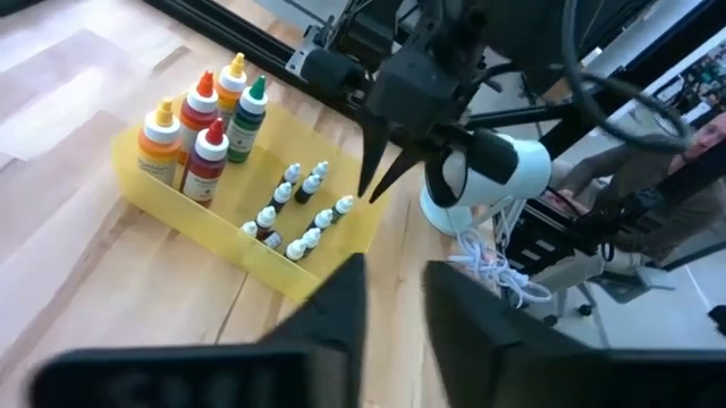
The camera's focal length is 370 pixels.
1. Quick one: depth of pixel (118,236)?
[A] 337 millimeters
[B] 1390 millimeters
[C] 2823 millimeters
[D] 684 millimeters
[A] 337 millimeters
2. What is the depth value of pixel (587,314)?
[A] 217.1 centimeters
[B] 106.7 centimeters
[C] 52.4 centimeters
[A] 217.1 centimeters
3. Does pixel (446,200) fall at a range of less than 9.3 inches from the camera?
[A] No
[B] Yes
[A] No
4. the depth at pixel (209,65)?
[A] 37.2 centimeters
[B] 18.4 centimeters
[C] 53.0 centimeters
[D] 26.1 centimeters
[C] 53.0 centimeters
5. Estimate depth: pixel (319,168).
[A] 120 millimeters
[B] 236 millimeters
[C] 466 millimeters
[C] 466 millimeters
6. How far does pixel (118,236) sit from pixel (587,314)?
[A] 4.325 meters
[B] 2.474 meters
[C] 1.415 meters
[B] 2.474 meters
